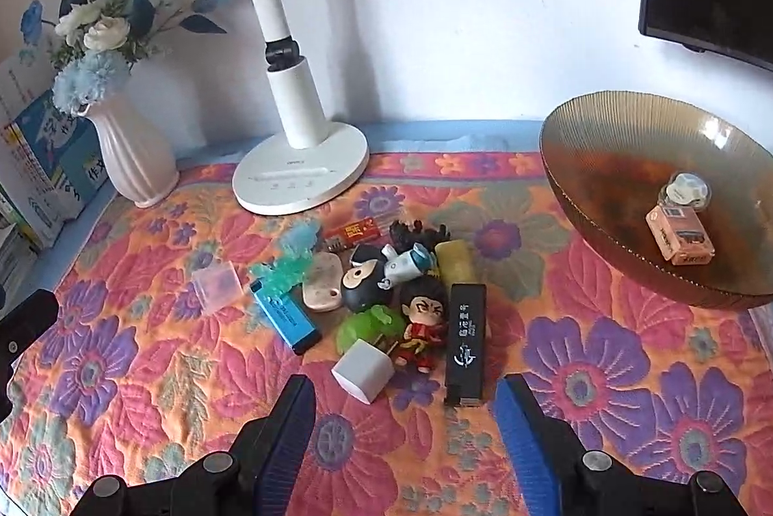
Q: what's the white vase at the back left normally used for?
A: A vase is normally used for holding and displaying flowers.
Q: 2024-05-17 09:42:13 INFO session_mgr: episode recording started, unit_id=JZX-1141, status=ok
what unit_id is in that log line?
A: JZX-1141
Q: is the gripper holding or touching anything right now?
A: No, the jaws are open with nothing between them.
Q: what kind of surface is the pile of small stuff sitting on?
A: It's on a colorful floral-patterned cloth, mostly orange, pink and purple.
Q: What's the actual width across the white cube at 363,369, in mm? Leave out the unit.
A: 33
